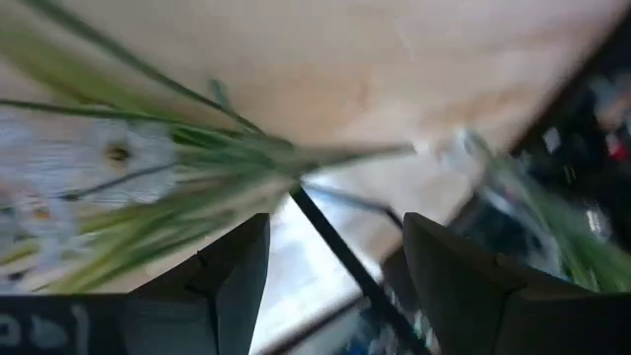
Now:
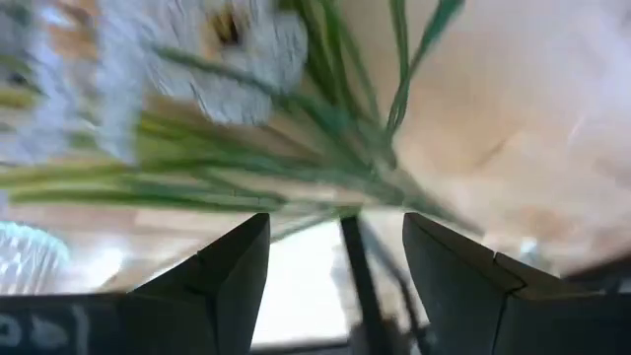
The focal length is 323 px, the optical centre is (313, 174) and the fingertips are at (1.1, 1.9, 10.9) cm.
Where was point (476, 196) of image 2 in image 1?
[384, 126]
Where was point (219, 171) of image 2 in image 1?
[175, 218]
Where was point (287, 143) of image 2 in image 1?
[203, 181]
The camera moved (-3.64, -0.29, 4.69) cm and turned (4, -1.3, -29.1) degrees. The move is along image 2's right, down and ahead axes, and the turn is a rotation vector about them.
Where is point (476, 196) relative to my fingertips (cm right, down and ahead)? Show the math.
Match in image 1: (384, 126)
Lens distortion: small
Corrected for the turn = (384, 126) rotated by (-4, 1.3, 29.1) degrees = (400, 190)
Shift in x = 400 - 476 = -76 px
Pixels from centre = 400 - 313 = 87 px
Depth = (focal length · move right - pixels from centre · move ahead) / shift = (323 · (-3.64) - 87 · 4.69) / (-76) = (-1175.72 - 408.03) / (-76) = -1583.75 / (-76) = 20.8 cm
Right of the camera ≈ 10.6 cm
Down from the camera ≈ 1.5 cm
Offset = (right, down, depth) - fingertips = (10.6, 1.5, 20.8) - (1.1, 1.9, 10.9) = (9.5, -0.4, 9.9) cm
Between the fingers? no
